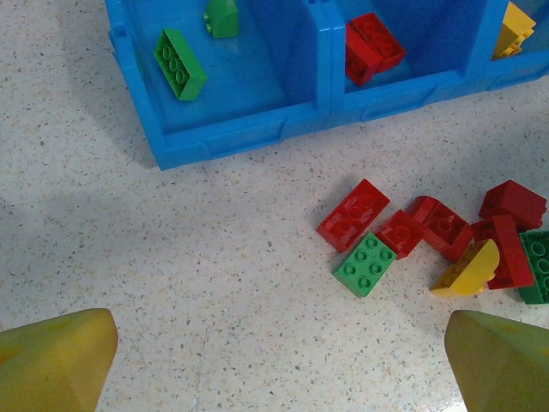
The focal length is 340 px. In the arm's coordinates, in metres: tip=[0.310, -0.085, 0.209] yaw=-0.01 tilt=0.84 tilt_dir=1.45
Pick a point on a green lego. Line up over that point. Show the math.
Green lego: pixel (371, 259)
Spot straight below the gripper: (249, 330)
Error right in the picture ≈ 0.101 m
Error up in the picture ≈ 0.058 m
Picture right, in the arm's axes = (cos(yaw), sin(yaw)) = (cos(-0.01), sin(-0.01)) = (1.000, -0.010)
Picture up, in the arm's axes = (-sin(yaw), cos(yaw)) = (0.010, 1.000)
Move = error right * picture right + error up * picture up = 0.101 * (1.000, -0.010) + 0.058 * (0.010, 1.000) = (0.102, 0.057) m
New position = tip + move = (0.310, -0.085) + (0.102, 0.057) = (0.412, -0.028) m
Distance to move = sqrt(0.102^2 + 0.057^2) = 0.117 m
Lined up before the move (within 0.02 m)? 0.117 >= 0.02, so no
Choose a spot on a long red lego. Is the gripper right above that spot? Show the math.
Long red lego: pixel (363, 205)
Spot straight below the gripper: (249, 330)
Error right in the picture ≈ 0.097 m
Error up in the picture ≈ 0.106 m
Picture right, in the arm's axes = (cos(yaw), sin(yaw)) = (cos(-0.01), sin(-0.01)) = (1.000, -0.010)
Picture up, in the arm's axes = (-sin(yaw), cos(yaw)) = (0.010, 1.000)
Move = error right * picture right + error up * picture up = 0.097 * (1.000, -0.010) + 0.106 * (0.010, 1.000) = (0.098, 0.105) m
New position = tip + move = (0.310, -0.085) + (0.098, 0.105) = (0.408, 0.020) m
Distance to move = sqrt(0.098^2 + 0.105^2) = 0.144 m
Lined up (within 0.02 m)? 0.144 >= 0.02, so no
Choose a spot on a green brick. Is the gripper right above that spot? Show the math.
Green brick: pixel (534, 239)
Spot straight below the gripper: (249, 330)
Error right in the picture ≈ 0.269 m
Error up in the picture ≈ 0.084 m
Picture right, in the arm's axes = (cos(yaw), sin(yaw)) = (cos(-0.01), sin(-0.01)) = (1.000, -0.010)
Picture up, in the arm's axes = (-sin(yaw), cos(yaw)) = (0.010, 1.000)
Move = error right * picture right + error up * picture up = 0.269 * (1.000, -0.010) + 0.084 * (0.010, 1.000) = (0.270, 0.081) m
New position = tip + move = (0.310, -0.085) + (0.270, 0.081) = (0.580, -0.004) m
Distance to move = sqrt(0.270^2 + 0.081^2) = 0.282 m
Lined up (within 0.02 m)? 0.282 >= 0.02, so no
